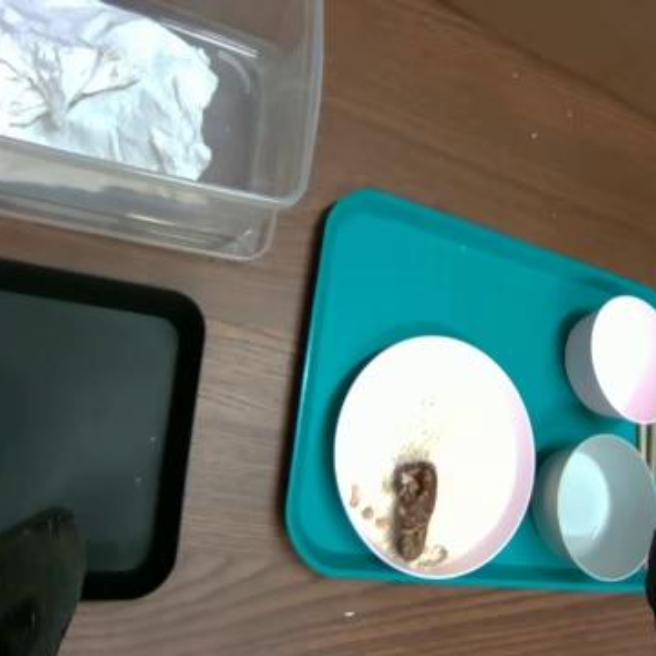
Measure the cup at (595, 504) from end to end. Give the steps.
Physical size: about 11.3 cm
Endpoints: (570, 451), (628, 574)
Apparent size = sqrt((628 - 570)^2 + (574 - 451)^2) = 136 px
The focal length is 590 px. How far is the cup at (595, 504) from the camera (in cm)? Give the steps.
Distance from the camera = focal length * physical size / apparent size = 590 * 11.3 / 136 = 49.0 cm
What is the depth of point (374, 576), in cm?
42.9
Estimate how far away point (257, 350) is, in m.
0.44
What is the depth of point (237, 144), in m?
0.46
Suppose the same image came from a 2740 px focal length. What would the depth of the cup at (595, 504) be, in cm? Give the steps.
Distance from the camera = focal length * physical size / apparent size = 2740 * 11.3 / 136 = 227.7 cm
